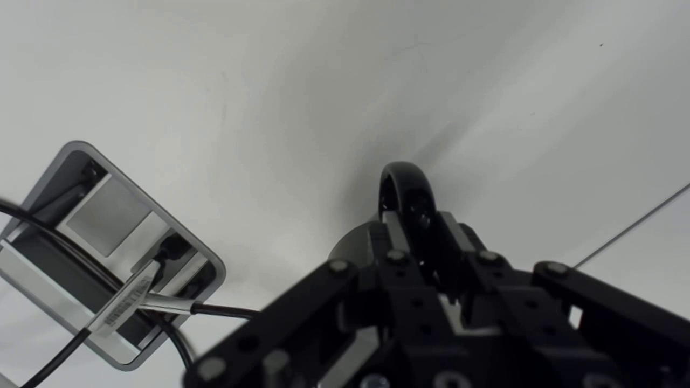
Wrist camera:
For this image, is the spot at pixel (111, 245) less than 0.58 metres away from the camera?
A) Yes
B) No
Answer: A) Yes
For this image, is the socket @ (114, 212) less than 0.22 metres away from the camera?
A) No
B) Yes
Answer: A) No
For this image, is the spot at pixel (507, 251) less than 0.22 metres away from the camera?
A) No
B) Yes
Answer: A) No
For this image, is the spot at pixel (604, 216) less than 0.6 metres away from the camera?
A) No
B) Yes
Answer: B) Yes
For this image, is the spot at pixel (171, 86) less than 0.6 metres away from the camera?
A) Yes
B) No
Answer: A) Yes
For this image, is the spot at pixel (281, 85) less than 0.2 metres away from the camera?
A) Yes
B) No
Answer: B) No
